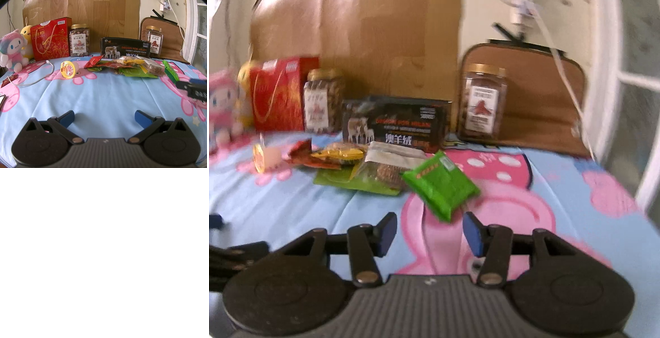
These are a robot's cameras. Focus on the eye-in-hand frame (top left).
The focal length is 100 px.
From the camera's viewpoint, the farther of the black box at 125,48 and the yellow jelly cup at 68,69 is the black box.
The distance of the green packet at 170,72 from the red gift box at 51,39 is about 48.1 centimetres.
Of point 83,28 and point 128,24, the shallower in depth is point 83,28.
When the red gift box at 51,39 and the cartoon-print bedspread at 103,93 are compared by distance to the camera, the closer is the cartoon-print bedspread.
